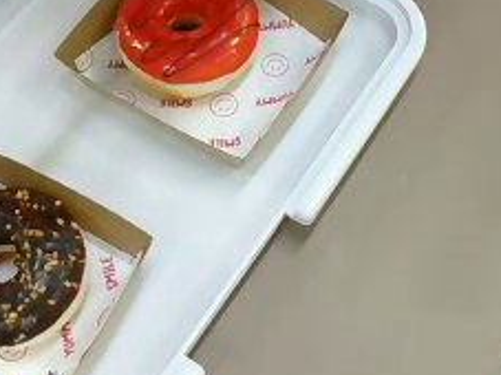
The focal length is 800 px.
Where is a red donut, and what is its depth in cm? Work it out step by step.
Location: (188, 25)
Endpoints: (123, 51), (256, 13)
Apparent span = √((256 − 123)² + (51 − 13)²) = 138 px
Real span ≈ 8.7 cm
Distance from the camera = focal length × real span / apparent span = 800 × 8.7 / 138 = 50.4 cm
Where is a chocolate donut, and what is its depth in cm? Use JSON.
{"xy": [20, 230], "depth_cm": 41.8}
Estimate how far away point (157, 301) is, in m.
0.435
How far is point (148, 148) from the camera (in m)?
0.485
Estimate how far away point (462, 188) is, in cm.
48.3
